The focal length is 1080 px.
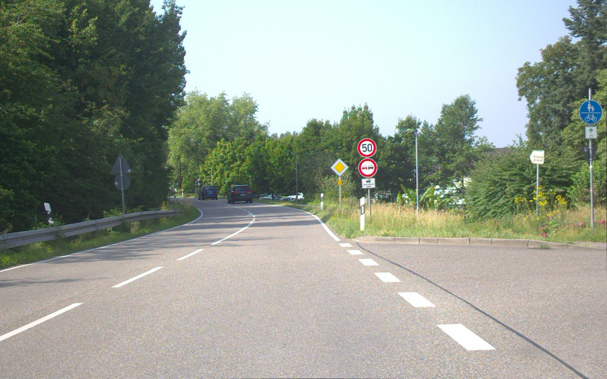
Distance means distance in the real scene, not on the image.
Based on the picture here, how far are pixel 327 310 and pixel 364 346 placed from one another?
2.67 meters

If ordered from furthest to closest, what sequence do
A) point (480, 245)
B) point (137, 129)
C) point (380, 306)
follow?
point (137, 129) > point (480, 245) > point (380, 306)

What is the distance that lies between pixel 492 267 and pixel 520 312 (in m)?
5.81

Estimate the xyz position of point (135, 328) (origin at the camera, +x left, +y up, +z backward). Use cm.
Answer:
(168, -144, -1097)

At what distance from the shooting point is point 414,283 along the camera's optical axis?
14.6m

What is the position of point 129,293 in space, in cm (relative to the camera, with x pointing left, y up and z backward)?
(231, -144, -1452)

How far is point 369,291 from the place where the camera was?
1387 cm

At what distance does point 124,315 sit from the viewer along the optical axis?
12.0 meters

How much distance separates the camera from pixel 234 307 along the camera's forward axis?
12478 mm

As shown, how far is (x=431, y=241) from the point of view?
76.4ft

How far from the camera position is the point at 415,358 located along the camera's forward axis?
8.60 meters

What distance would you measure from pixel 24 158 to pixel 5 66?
550 cm

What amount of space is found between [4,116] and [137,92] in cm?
2133

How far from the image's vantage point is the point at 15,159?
4362cm

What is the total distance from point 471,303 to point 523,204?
25.6m

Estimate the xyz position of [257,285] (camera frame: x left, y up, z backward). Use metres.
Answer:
(0.61, -1.39, -15.14)

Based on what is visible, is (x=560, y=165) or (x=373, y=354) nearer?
(x=373, y=354)

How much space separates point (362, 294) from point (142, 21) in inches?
2330

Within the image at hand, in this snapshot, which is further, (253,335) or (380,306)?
(380,306)

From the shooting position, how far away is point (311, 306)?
1232cm

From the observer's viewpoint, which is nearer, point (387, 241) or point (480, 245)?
point (480, 245)

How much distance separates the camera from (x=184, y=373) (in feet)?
26.8

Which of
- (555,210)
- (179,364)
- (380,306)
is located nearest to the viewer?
(179,364)
